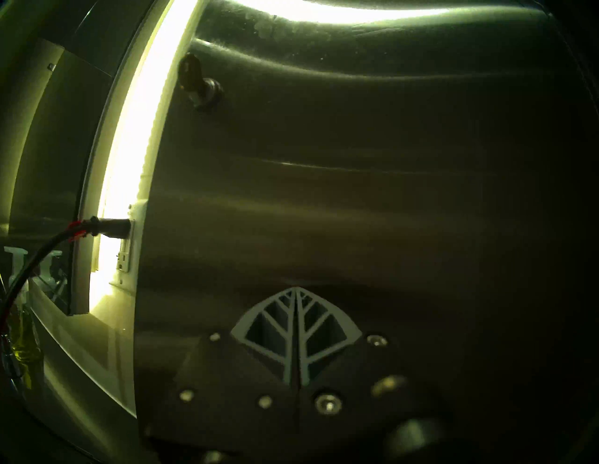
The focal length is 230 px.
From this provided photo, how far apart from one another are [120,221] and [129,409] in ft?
0.884

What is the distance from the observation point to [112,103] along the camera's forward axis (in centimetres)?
25.1

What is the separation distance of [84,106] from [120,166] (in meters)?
0.094

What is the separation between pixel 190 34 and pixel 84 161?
238mm

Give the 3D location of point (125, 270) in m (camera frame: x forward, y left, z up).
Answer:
(0.262, 0.213, -0.050)

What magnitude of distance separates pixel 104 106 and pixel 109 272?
0.723 feet

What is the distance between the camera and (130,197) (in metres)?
0.282

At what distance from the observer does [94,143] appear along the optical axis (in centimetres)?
24.1

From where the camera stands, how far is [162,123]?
0.278 m

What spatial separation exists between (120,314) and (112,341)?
5.0cm

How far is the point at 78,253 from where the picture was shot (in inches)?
9.32

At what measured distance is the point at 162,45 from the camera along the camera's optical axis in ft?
0.976

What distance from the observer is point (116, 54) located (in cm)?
24.6

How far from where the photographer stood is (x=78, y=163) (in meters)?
0.236

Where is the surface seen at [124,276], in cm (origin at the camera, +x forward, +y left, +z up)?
(26.5, 21.8, -5.8)

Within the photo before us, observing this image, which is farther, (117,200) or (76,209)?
(117,200)

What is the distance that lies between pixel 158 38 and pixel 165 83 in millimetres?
95

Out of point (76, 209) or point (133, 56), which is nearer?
point (76, 209)

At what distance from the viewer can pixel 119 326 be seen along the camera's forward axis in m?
0.269

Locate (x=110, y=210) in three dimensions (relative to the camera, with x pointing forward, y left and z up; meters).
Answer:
(0.276, 0.249, 0.026)
